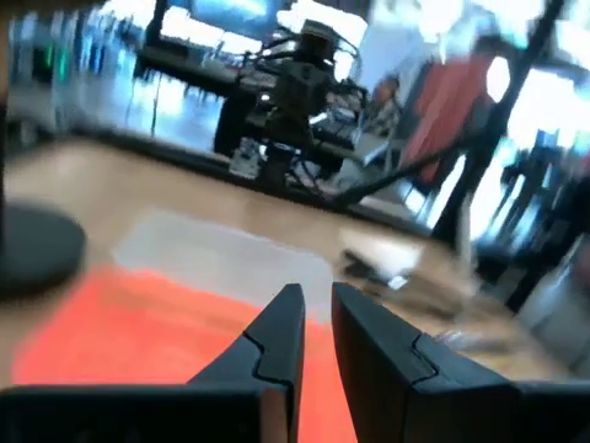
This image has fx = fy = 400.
i need the depth for pixel (232, 113)
Report lengths in inches. Answer in a sentence. Answer: I'd estimate 45.2 inches.
Let me know the depth of pixel (166, 245). Report lengths in inches. Tell me briefly. Answer: 18.2 inches, roughly.
In this picture, how far from the camera is pixel (90, 133)? Report lengths in inches. Tell me briefly. Answer: Approximately 28.2 inches.
Assess if pixel (176, 46) is at a larger distance from the camera than pixel (492, 335). Answer: Yes.
Which is nearer to the camera, would you say: pixel (325, 240) or pixel (241, 28)? Tell me briefly. Answer: Should be pixel (325, 240).
